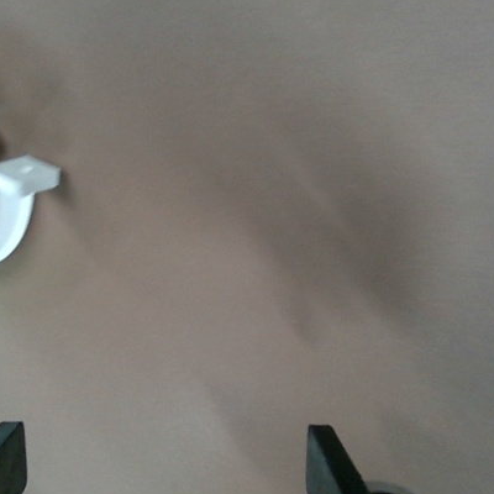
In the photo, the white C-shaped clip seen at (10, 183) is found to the left of the gripper.
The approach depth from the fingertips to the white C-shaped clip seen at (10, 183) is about 46 millimeters.
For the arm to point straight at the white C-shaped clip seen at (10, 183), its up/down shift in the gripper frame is 95 millimeters up.
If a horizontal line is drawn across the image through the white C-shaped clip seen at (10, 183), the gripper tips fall below it.
